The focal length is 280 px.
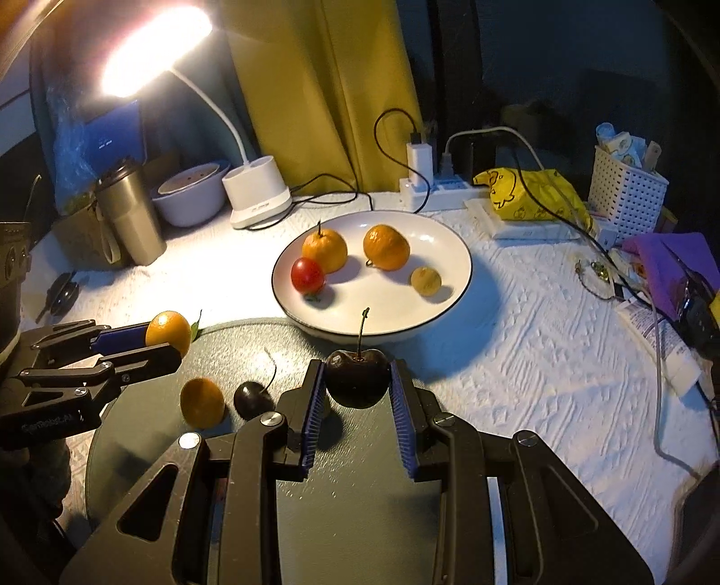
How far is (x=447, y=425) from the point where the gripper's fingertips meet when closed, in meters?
0.06

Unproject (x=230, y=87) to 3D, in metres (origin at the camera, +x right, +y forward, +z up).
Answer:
(-0.203, 0.319, 0.330)

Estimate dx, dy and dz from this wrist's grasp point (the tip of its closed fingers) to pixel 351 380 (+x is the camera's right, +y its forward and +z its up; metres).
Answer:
(-0.003, -0.020, 0.001)

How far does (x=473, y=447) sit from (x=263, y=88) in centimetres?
45.4

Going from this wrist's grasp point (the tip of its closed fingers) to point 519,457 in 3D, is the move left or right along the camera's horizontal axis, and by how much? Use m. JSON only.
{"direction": "right", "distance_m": 0.043}

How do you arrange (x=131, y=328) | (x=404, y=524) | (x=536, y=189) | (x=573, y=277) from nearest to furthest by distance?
(x=404, y=524), (x=131, y=328), (x=573, y=277), (x=536, y=189)

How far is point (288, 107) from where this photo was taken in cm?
32.8

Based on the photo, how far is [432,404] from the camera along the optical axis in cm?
8.8

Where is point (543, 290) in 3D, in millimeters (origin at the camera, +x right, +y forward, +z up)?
(179, 222, 4)

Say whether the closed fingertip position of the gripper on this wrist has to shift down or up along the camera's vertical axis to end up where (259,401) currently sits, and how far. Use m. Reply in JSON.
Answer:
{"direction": "down", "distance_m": 0.031}

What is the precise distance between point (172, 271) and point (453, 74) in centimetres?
50.4

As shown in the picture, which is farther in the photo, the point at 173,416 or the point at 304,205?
the point at 304,205

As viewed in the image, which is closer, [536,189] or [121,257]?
[536,189]

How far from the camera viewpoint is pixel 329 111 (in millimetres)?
330

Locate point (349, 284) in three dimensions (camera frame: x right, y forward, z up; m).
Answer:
(-0.007, 0.256, 0.009)

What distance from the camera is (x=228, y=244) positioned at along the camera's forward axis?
35.6 centimetres

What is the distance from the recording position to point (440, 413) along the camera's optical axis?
3.17 inches

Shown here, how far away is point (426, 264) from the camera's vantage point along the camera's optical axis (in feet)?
0.84

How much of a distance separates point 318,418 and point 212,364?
0.16 meters

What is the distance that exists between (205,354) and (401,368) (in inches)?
7.29

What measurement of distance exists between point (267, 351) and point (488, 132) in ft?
1.16

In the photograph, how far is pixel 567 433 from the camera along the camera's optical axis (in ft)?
0.42

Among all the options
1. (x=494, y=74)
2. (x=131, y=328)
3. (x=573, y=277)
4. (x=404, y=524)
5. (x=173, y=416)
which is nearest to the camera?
(x=404, y=524)

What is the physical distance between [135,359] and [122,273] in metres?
0.36

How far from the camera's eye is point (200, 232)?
0.40 metres

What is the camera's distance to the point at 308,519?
0.384 ft

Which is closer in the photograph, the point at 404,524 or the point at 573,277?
the point at 404,524
